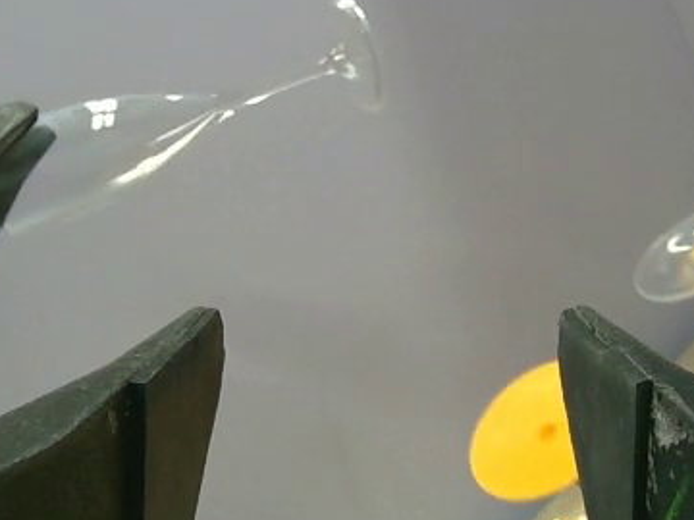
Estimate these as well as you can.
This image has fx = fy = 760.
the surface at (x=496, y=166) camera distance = 76.9 cm.
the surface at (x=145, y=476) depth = 10.7 cm.
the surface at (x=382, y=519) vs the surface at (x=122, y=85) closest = The surface at (x=122, y=85).
